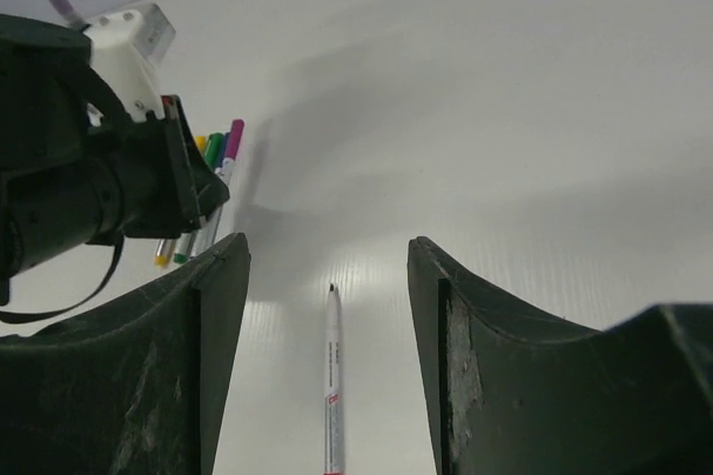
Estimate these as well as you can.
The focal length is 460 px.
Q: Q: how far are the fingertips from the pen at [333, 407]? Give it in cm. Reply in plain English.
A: The gap from the gripper tips to the pen at [333, 407] is around 21.9 centimetres.
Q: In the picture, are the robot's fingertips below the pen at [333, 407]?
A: No.
